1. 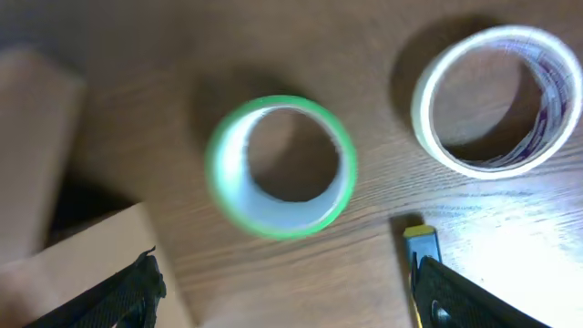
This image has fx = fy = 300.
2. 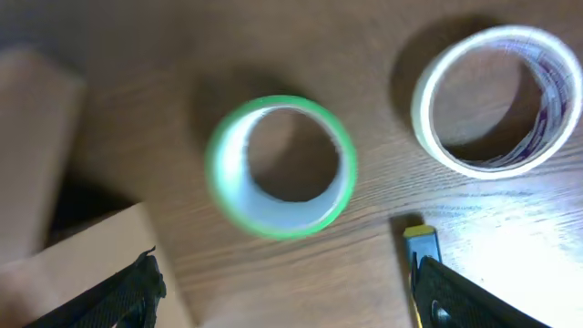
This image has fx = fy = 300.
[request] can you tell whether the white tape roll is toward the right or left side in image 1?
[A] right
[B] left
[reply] A
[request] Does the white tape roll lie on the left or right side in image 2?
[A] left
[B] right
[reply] B
